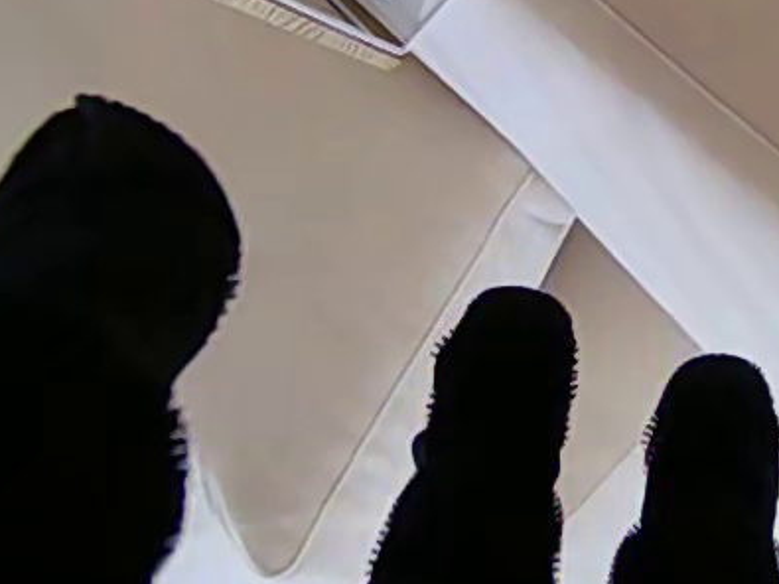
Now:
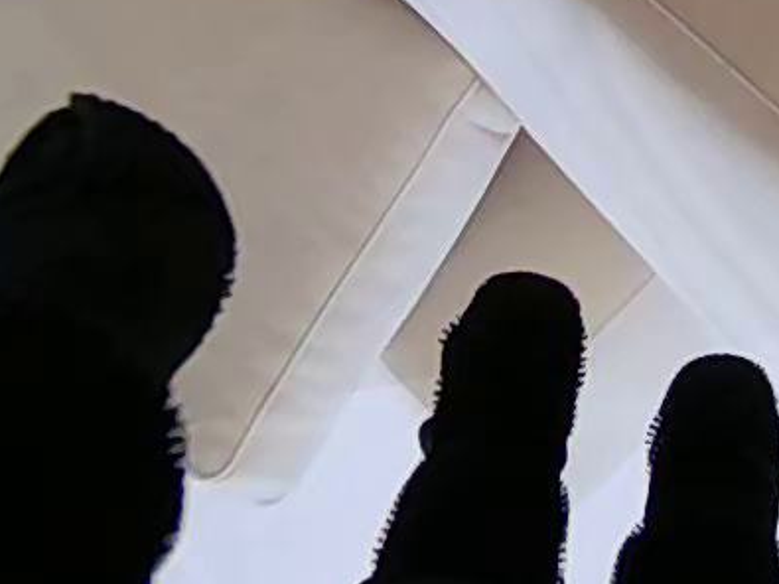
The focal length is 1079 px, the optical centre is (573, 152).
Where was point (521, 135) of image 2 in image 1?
[576, 225]
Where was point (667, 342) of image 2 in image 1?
hidden
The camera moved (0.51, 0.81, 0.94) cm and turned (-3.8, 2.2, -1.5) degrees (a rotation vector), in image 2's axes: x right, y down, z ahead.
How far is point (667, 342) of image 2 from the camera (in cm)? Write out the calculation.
Same point in image 1: hidden, so can't triangulate
Estimated depth ≈ 53.0 cm
